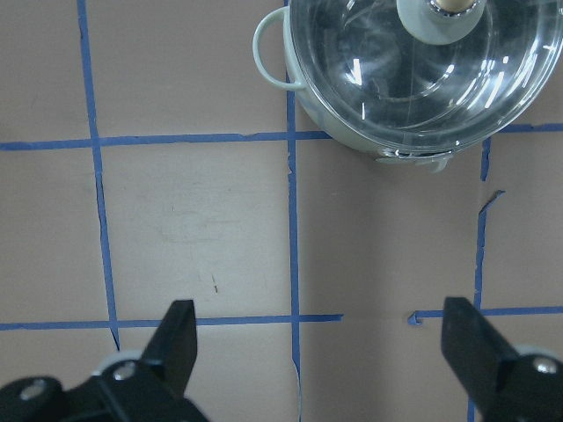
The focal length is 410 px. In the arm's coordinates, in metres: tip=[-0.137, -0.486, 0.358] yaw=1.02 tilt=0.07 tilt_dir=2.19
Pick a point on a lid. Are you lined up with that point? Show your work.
Lid: pixel (415, 96)
Where the gripper would land: (296, 200)
Gap right in the picture ≈ 0.128 m
Gap up in the picture ≈ 0.117 m
Picture right, in the arm's axes = (cos(yaw), sin(yaw)) = (cos(1.02), sin(1.02)) = (0.523, 0.852)
Picture up, in the arm's axes = (-sin(yaw), cos(yaw)) = (-0.852, 0.523)
Move = gap right × picture right + gap up × picture up = 0.128 × (0.523, 0.852) + 0.117 × (-0.852, 0.523) = (-0.033, 0.170) m
New position = tip + move = (-0.137, -0.486) + (-0.033, 0.170) = (-0.170, -0.316) m
Distance to move = √((-0.033)² + 0.170²) = 0.173 m
Lined up (within 0.02 m)? 0.173 ≥ 0.02, so no
